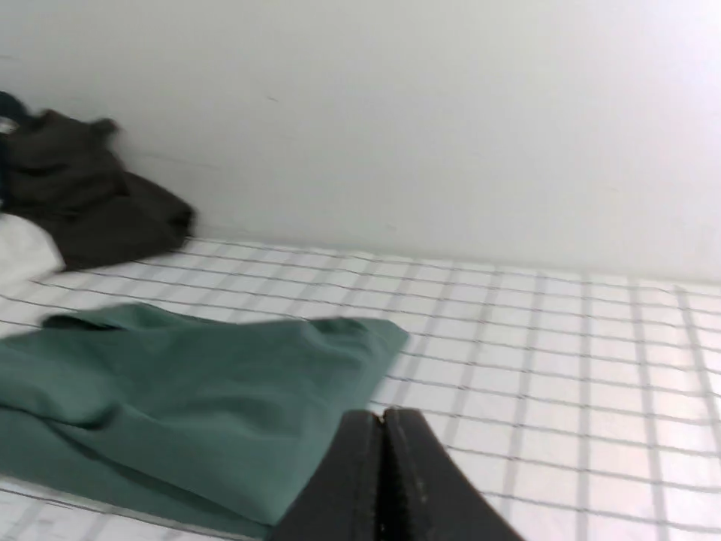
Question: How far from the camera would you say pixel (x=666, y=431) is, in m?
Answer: 0.526 meters

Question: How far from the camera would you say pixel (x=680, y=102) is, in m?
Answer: 0.682 meters

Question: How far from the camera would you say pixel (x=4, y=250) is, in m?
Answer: 0.762 meters

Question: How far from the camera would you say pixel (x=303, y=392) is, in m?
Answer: 0.491 meters

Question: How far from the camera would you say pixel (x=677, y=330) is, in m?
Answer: 0.672 meters

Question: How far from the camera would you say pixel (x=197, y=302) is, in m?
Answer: 0.714 meters

